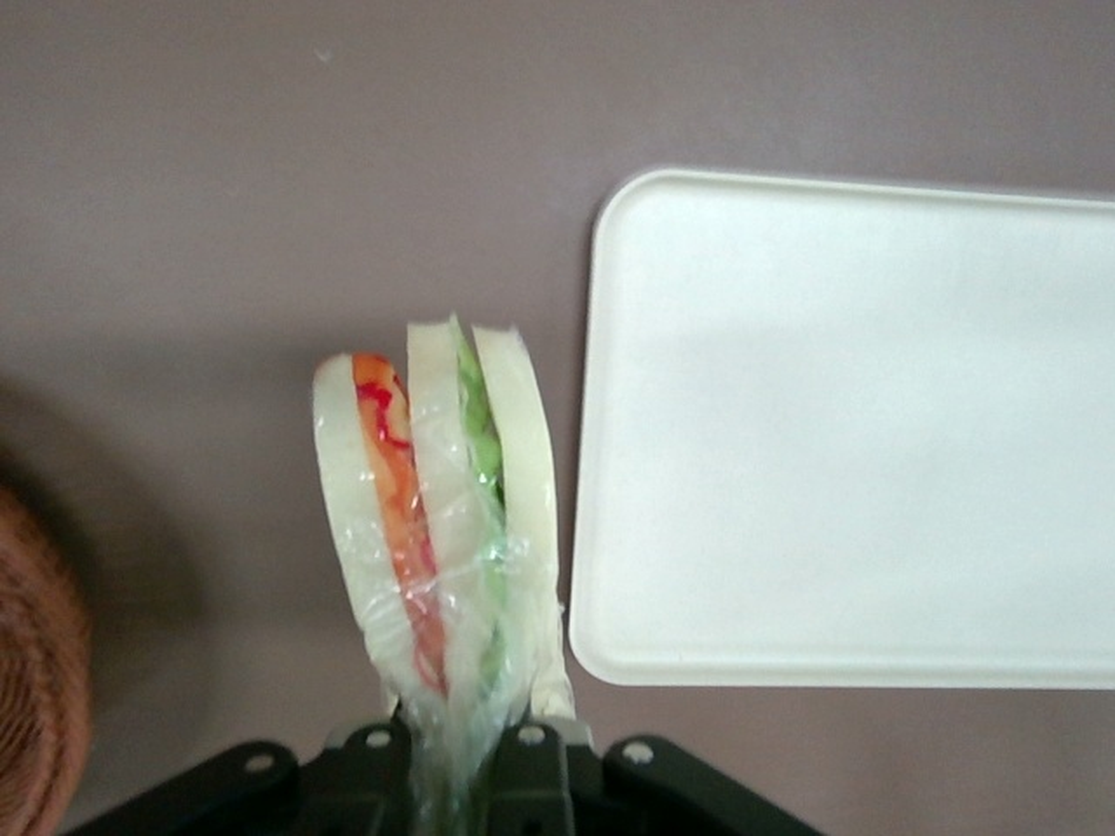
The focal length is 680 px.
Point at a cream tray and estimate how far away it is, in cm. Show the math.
Pixel: (837, 438)
Opposite edges: (842, 687), (846, 184)
Span in pixels = sqrt((846 - 842)^2 + (687 - 184)^2) = 503 px
Real span ≈ 27.6 cm
Distance from the camera = focal length * real span / span in pixels = 680 * 27.6 / 503 = 37.3 cm
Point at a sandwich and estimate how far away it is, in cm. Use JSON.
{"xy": [438, 523], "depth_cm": 12.5}
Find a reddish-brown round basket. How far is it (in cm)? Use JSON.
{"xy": [35, 699], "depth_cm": 29.6}
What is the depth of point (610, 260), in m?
0.321
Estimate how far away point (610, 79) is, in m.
0.303
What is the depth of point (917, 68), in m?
0.308
